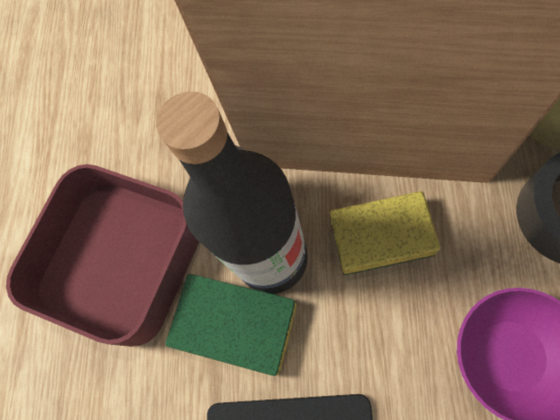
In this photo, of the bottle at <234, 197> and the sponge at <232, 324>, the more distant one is the sponge.
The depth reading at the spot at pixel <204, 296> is 48.2 centimetres.
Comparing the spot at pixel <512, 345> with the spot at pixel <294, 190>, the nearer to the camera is the spot at pixel <512, 345>.
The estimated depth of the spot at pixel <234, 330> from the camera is 46.8 centimetres.
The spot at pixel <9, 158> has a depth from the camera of 58.6 centimetres.
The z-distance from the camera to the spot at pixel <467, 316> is 43.1 centimetres.
